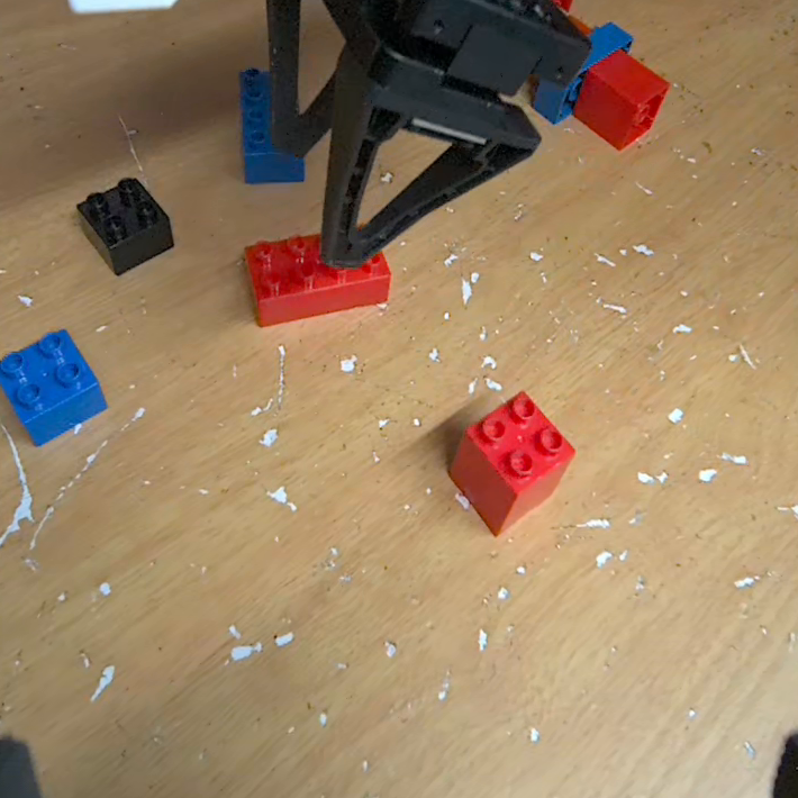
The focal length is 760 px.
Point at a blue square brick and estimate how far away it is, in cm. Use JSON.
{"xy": [51, 388], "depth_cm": 30.3}
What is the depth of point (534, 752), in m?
0.27
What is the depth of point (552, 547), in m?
0.31
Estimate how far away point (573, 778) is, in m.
0.27
